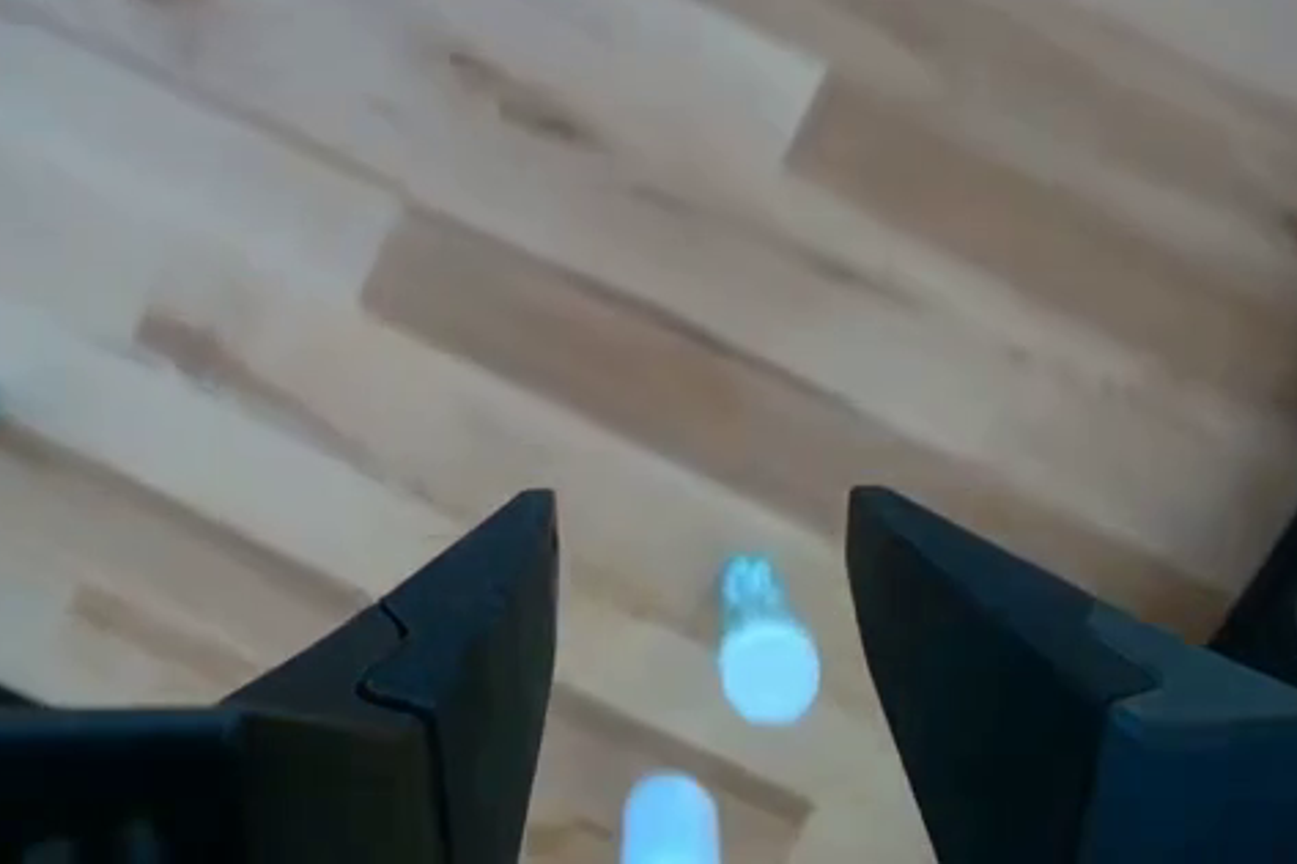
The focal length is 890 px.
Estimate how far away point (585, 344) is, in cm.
28.8
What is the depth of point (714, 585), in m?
0.300
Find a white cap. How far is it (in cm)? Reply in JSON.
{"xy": [769, 662], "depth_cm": 23.7}
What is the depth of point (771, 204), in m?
0.278
